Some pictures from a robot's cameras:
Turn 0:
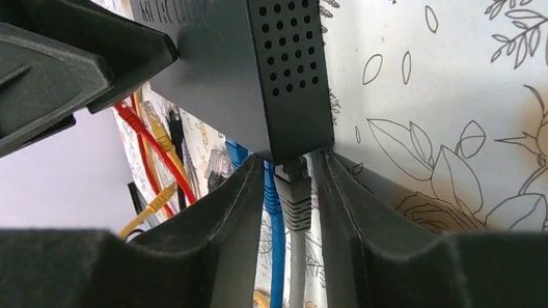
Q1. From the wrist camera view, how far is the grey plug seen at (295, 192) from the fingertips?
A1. 1.1 centimetres

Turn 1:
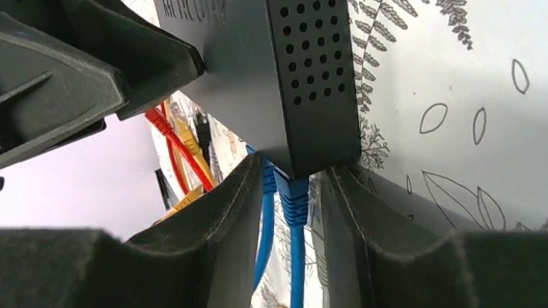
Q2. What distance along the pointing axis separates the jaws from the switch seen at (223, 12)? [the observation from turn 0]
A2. 2.7 centimetres

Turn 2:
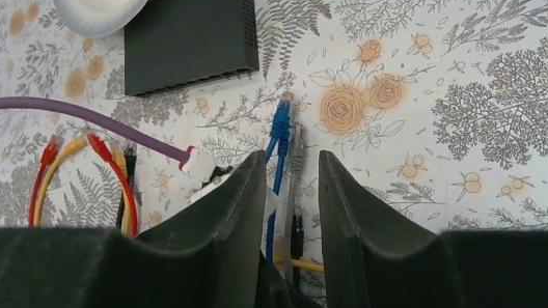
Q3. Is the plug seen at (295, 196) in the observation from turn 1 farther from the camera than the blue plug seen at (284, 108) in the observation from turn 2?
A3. no

